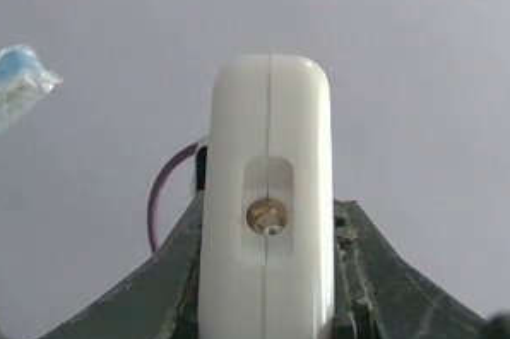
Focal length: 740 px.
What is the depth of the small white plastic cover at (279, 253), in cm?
9.5
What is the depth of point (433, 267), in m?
0.921
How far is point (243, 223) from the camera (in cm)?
9.9
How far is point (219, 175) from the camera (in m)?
0.101
